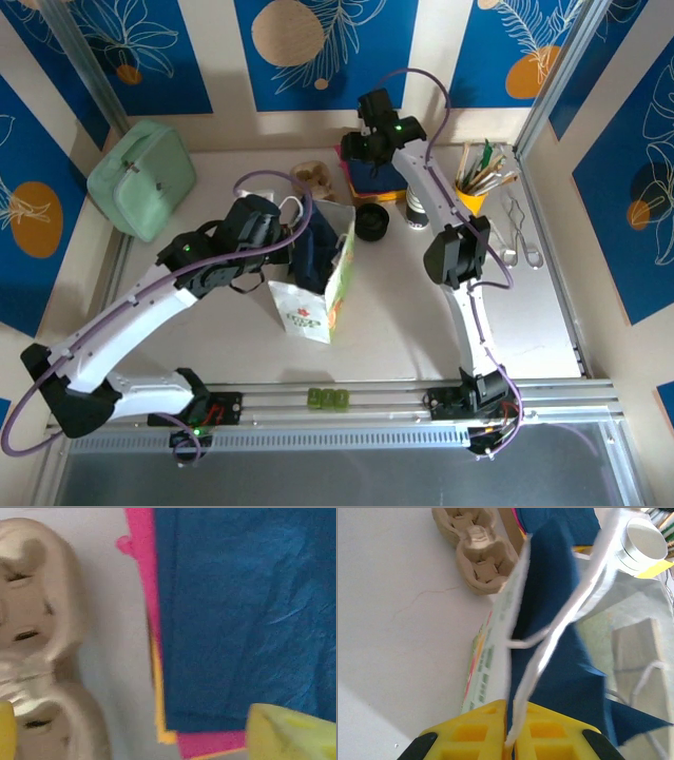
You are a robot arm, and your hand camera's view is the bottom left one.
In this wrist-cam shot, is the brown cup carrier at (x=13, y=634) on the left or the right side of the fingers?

left

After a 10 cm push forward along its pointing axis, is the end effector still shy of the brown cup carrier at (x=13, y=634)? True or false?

true

